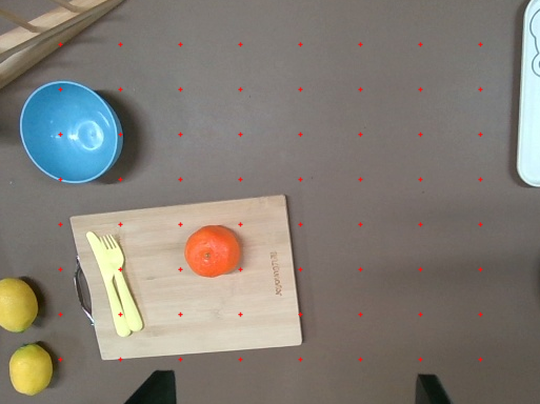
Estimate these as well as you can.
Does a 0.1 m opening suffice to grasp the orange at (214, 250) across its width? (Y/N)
Y
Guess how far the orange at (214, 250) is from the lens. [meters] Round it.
0.56
